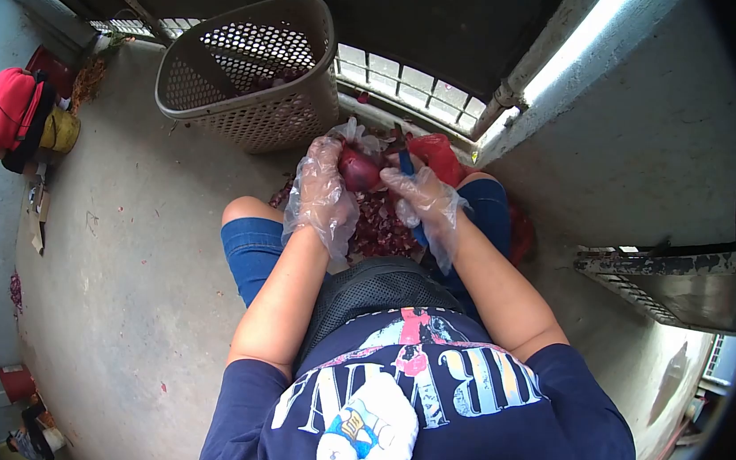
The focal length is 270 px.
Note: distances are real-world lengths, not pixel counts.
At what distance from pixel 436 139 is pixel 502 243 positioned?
1.105 feet

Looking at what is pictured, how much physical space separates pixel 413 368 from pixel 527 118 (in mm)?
563

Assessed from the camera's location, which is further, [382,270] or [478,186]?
[478,186]

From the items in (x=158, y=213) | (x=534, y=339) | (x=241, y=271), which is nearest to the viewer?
(x=534, y=339)

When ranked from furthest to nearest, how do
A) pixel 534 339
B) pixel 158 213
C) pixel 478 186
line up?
pixel 158 213 > pixel 478 186 > pixel 534 339

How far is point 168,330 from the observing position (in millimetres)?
807

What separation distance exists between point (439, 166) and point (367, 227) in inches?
10.44

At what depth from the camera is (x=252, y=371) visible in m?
0.25

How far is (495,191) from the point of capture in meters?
0.47

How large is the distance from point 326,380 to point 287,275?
130mm

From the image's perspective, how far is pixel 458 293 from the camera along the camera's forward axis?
378mm

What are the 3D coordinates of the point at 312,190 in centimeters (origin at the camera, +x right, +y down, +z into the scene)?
(-6.1, -4.4, 29.8)

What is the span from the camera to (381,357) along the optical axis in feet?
0.78

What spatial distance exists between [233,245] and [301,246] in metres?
0.17

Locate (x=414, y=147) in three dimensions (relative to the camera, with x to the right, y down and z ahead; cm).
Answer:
(13.2, -22.6, 72.7)

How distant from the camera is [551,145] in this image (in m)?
0.44

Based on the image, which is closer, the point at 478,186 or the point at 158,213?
the point at 478,186

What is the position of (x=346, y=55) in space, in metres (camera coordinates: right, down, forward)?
(-0.066, -0.662, 0.882)

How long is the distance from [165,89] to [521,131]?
2.771 ft

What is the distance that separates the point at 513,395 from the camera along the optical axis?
0.17 meters

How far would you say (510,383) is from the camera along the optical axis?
0.583 feet

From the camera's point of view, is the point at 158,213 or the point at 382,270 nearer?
the point at 382,270

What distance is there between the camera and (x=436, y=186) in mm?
321
